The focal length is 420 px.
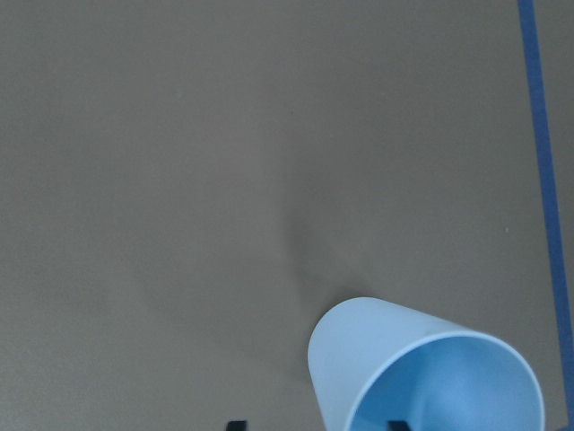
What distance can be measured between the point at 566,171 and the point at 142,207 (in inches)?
9.47

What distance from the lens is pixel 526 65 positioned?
9.19 inches

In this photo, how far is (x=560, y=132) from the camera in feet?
0.798

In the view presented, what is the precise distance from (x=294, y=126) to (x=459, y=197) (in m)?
0.101

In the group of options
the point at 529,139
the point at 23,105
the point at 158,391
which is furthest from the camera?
the point at 529,139

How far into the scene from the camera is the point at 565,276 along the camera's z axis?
25.1 cm

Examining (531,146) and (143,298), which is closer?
(143,298)

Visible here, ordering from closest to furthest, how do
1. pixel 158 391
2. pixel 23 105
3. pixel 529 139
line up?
pixel 23 105 → pixel 158 391 → pixel 529 139

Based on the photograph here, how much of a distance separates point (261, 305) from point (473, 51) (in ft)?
0.585

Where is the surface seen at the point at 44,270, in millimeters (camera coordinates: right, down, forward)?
(-110, 24, 189)

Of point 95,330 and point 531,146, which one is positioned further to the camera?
point 531,146

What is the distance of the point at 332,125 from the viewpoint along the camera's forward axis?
0.213m

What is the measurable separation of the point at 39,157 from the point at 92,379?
4.16 inches

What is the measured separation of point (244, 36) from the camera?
0.200 meters

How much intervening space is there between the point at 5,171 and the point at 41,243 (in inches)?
1.37

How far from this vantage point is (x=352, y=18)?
211mm

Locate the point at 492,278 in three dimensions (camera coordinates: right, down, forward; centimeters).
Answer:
(11.9, 3.5, 24.0)

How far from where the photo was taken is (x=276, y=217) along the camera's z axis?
0.690 ft

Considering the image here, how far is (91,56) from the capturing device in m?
0.186

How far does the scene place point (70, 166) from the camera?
0.617 ft

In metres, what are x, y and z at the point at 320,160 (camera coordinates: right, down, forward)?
(0.017, -0.029, 0.213)

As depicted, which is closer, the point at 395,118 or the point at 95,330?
the point at 95,330

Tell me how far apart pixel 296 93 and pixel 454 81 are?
0.089m
